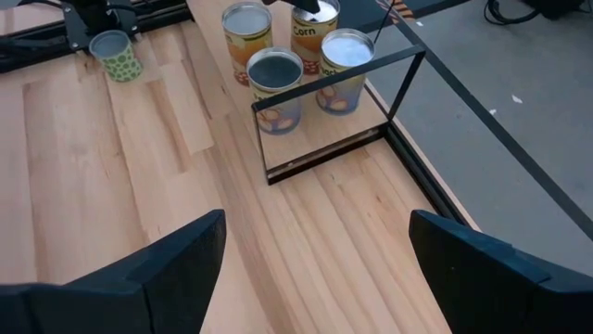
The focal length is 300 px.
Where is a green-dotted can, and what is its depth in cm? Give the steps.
Location: (109, 47)
Endpoints: (102, 63), (132, 48)
Size in the image = √((132 - 102)² + (63 - 48)²) = 34 px
True size ≈ 5.4 cm
Distance = focal length × true size / size in the image = 300 × 5.4 / 34 = 47.6 cm
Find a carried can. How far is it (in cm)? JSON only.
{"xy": [346, 46], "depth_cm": 38.3}
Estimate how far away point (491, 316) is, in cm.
7.0
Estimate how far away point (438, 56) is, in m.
1.737
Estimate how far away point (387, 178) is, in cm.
45.6
